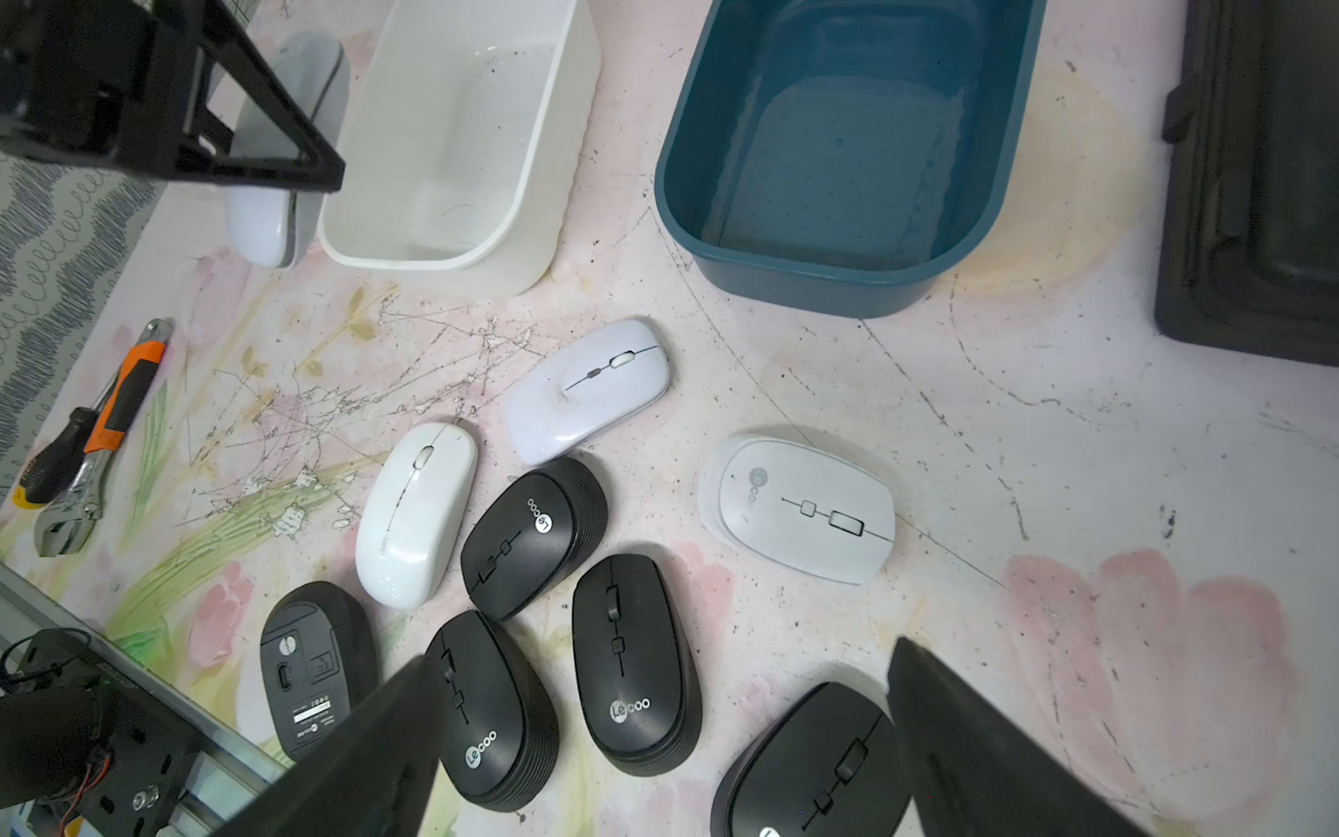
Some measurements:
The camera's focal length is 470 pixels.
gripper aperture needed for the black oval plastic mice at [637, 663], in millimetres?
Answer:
Looks like 60 mm.
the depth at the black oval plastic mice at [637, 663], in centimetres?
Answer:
Approximately 23.1 cm.
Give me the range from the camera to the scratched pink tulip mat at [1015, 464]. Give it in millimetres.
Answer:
About 234 mm from the camera.
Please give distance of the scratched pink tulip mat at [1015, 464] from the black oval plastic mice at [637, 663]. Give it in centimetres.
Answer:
About 20.9 cm.
